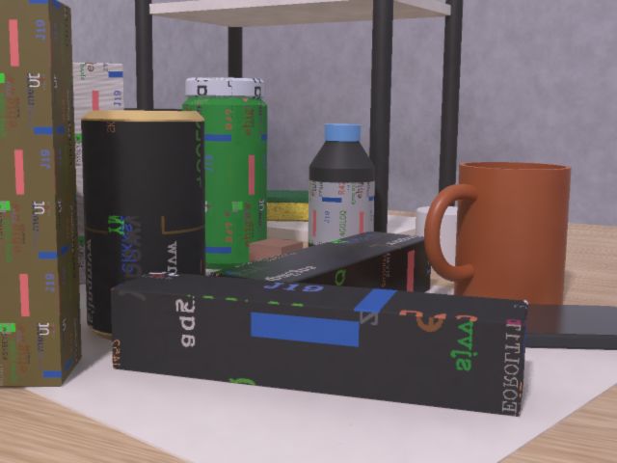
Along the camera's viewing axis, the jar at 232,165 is 0.606 m out.
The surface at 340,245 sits 0.518 m from the camera.
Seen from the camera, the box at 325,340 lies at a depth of 0.352 m.
